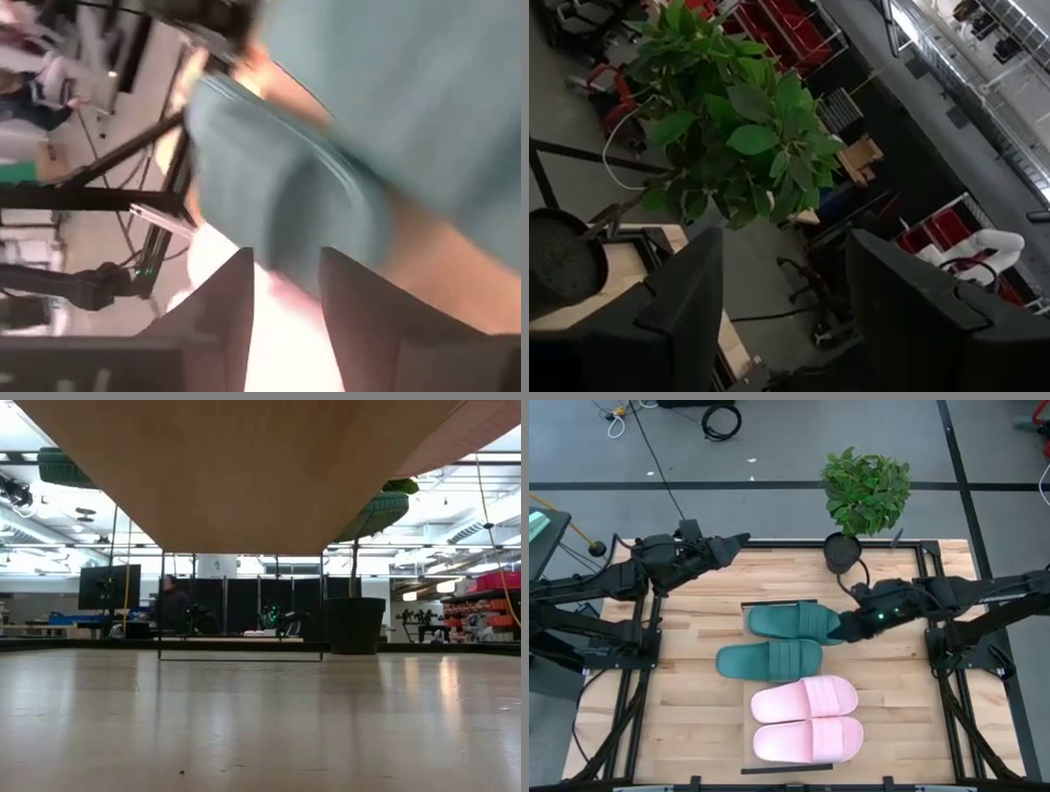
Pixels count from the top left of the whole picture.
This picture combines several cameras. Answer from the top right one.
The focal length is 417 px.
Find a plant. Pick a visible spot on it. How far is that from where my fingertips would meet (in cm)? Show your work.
Where the fingertips would meet: at (785, 252), depth ~ 11.0 cm
Plant: at (719, 125), depth ~ 34.1 cm
Ahead = object depth - fingertip depth = 34.1 - 11.0 = 23.1 cm
Right of the fingertips ~ -3.3 cm
Down from the fingertips ~ -6.4 cm
Total distance = sqrt(ahead**2 + right**2 + down**2) = sqrt(23.1**2 + (-3.3)**2 + (-6.4)**2) = 24.2 cm
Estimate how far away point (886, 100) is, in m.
4.758
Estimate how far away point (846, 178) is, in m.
4.557
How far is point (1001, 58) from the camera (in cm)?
380.5
